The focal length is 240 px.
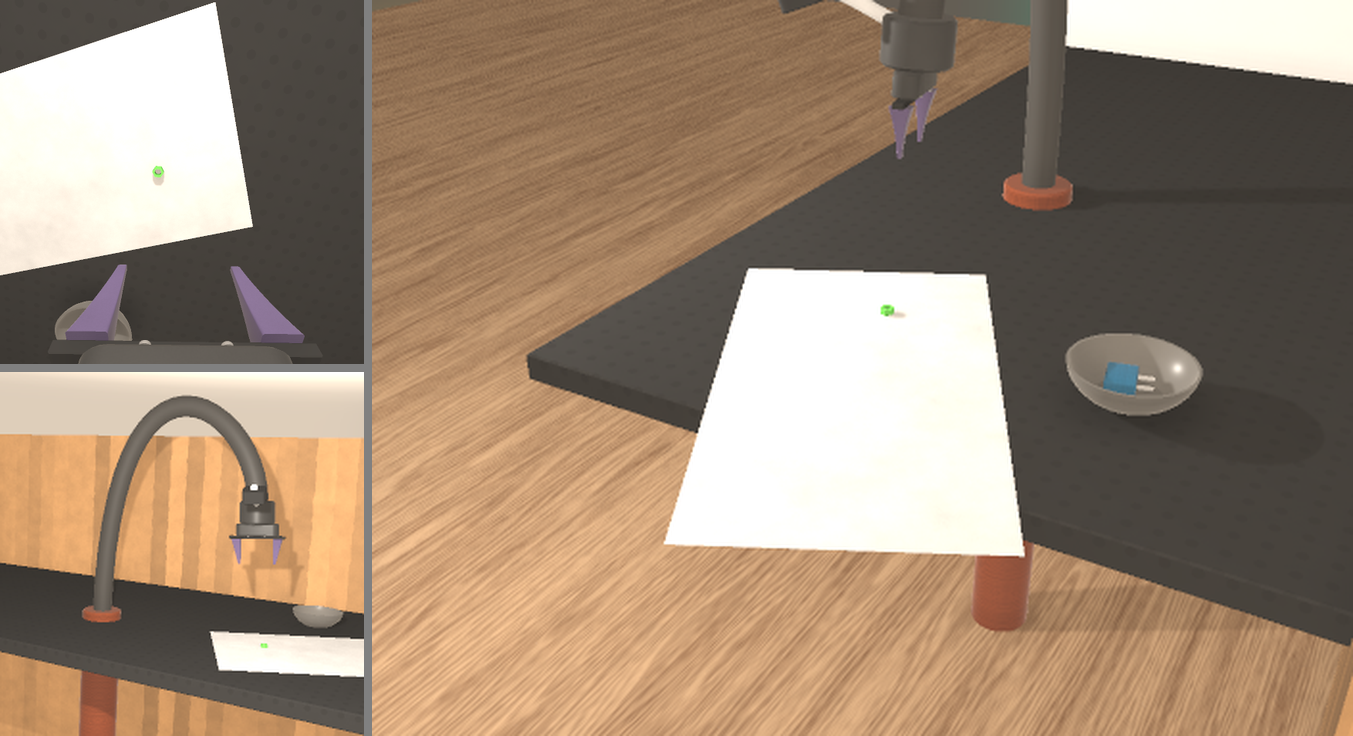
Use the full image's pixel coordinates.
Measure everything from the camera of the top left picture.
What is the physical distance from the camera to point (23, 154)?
0.304 metres

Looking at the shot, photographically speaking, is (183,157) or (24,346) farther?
(24,346)

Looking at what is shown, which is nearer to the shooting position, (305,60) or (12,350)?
(305,60)

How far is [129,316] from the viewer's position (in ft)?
1.316

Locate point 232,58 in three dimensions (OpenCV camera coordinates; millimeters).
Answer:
(54, -135, 269)

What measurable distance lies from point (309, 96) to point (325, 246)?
0.673 ft

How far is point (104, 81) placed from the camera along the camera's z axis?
0.275 m

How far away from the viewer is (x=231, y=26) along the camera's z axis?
0.848 ft

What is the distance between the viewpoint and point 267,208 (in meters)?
0.332

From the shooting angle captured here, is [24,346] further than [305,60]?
Yes

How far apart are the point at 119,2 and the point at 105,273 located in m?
0.354

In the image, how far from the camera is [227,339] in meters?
0.417

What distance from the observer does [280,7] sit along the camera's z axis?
253mm

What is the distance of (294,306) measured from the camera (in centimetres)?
39.1

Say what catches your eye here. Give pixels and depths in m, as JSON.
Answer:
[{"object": "nut", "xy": [158, 174], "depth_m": 0.311}]

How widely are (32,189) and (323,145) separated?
14.87 inches

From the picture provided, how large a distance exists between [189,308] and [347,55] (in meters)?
0.396

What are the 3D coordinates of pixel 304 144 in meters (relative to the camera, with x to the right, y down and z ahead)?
(0.145, -0.045, 0.302)
